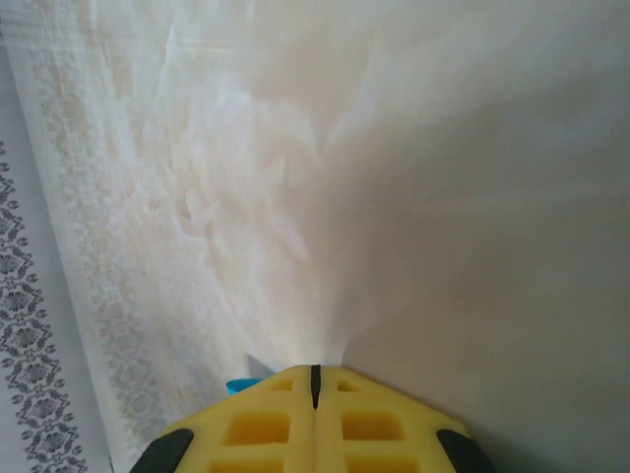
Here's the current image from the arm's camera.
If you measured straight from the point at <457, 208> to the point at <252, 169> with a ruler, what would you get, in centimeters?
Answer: About 6.0cm.
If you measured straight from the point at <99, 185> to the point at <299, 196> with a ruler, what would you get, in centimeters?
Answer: About 22.2cm.
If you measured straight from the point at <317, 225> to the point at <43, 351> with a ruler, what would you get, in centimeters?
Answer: About 70.6cm.
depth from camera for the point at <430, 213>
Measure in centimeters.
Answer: About 6.4cm.
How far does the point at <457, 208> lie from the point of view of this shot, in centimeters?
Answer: About 6.0cm.
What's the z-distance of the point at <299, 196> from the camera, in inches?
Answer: About 3.6in.
